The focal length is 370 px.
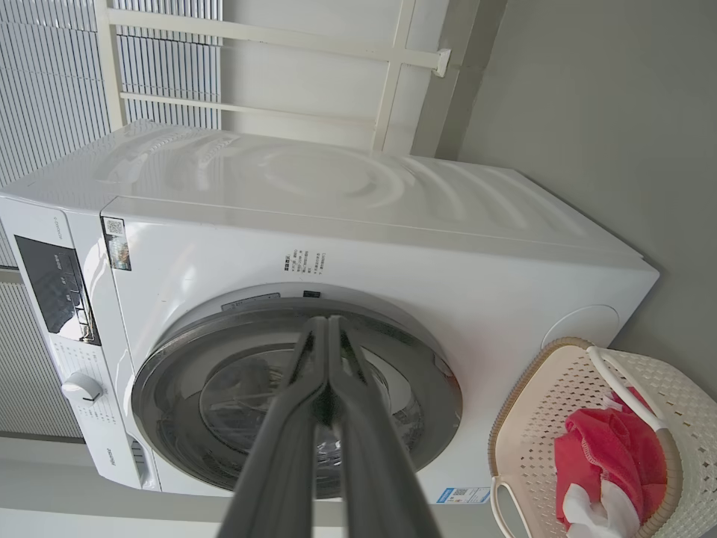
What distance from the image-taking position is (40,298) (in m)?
0.413

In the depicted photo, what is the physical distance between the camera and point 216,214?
15.26 inches

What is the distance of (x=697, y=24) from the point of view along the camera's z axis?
1.534 feet

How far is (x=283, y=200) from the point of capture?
43.5cm

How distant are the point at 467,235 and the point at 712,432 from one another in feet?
0.901

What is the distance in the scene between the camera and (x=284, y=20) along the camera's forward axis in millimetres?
968

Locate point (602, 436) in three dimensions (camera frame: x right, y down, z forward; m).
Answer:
(0.247, 0.172, 0.402)

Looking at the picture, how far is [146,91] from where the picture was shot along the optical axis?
98.0 centimetres

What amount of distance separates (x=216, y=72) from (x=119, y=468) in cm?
98.9

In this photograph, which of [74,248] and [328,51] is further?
[328,51]

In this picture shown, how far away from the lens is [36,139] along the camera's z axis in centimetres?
97.8

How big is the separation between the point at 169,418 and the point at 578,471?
49.4cm

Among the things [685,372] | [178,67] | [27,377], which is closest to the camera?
[685,372]

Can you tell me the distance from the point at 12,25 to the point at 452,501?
154.5cm

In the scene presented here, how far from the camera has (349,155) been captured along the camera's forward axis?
0.638 metres

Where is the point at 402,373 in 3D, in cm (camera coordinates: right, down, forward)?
(5.2, 13.0, 46.9)

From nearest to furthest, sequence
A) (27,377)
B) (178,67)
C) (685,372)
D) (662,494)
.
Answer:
(662,494)
(685,372)
(178,67)
(27,377)

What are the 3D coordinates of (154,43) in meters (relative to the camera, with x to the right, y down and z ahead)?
(-0.551, -0.610, 0.920)

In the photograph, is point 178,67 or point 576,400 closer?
point 576,400

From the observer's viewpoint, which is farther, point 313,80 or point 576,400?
point 313,80

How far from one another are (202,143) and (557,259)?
53.9 cm

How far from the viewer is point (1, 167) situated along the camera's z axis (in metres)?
0.999

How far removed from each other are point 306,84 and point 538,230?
0.853m
